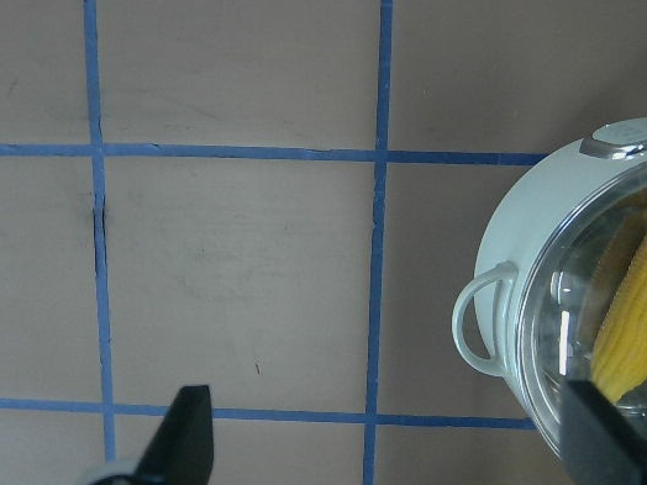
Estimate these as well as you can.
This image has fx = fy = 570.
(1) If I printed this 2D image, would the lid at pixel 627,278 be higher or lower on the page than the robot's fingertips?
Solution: higher
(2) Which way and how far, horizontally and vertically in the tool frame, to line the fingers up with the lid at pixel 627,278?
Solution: 7.9 in to the right / 1.3 in down
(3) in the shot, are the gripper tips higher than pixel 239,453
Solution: yes
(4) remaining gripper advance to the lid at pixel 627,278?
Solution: 10.0 in
